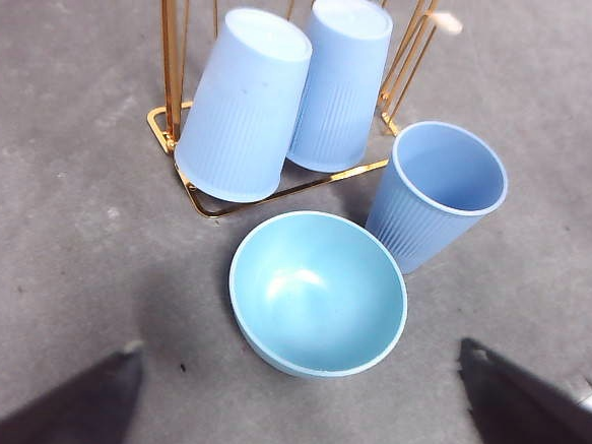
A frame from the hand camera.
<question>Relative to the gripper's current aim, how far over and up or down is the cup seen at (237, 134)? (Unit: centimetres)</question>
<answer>4.4 centimeters to the left, then 3.2 centimeters up</answer>
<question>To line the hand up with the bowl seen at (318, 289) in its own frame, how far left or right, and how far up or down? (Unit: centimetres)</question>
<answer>1.2 centimeters to the right, then 8.6 centimeters down</answer>
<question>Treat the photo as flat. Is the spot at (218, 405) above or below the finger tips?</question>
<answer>below</answer>
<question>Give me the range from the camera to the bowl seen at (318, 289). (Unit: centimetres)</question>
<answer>35.5 centimeters</answer>
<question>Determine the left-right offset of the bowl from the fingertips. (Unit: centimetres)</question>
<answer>1.2 centimeters to the right</answer>
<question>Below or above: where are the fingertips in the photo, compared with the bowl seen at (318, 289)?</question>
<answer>below</answer>
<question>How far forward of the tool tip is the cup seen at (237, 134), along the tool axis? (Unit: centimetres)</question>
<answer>20.4 centimeters</answer>
